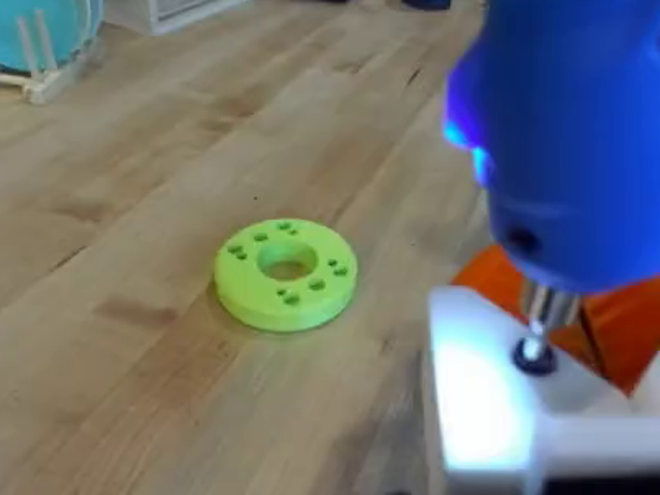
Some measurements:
* **grip width for the bright green disc:** 3.4 inches.
* **depth to the bright green disc:** 15.7 inches.
